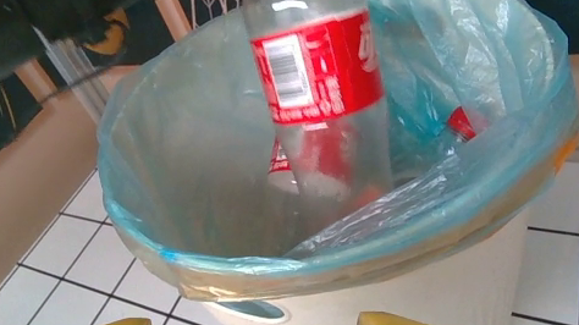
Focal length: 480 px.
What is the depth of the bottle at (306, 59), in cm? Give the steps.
Real size ≈ 5.8 cm
Edge pixels: (259, 73), (373, 41)
Apparent size = √((373 - 259)² + (73 - 41)²) = 118 px
Depth = focal length · real size / apparent size = 480 · 5.8 / 118 = 23.6 cm
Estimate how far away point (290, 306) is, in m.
0.222
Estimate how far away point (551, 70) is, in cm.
22.1
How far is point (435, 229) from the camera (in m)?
0.188
